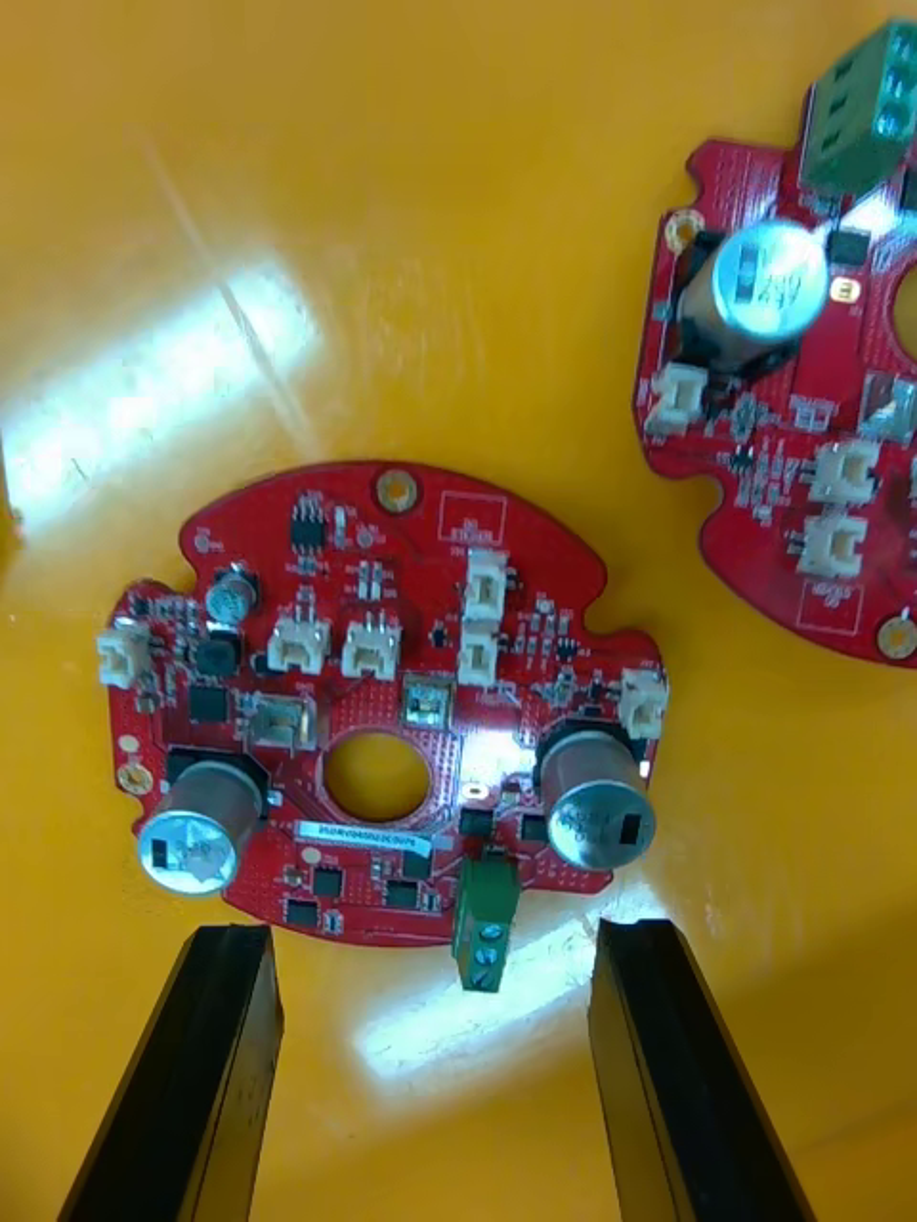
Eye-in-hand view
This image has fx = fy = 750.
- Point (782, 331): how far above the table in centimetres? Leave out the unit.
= 2.6
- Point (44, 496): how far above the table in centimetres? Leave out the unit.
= 0.0
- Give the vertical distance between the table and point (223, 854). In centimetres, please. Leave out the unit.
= 2.3
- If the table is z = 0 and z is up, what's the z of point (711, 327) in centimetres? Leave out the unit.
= 2.1
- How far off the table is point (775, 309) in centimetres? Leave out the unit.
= 2.6
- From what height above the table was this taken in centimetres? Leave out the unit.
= 12.6
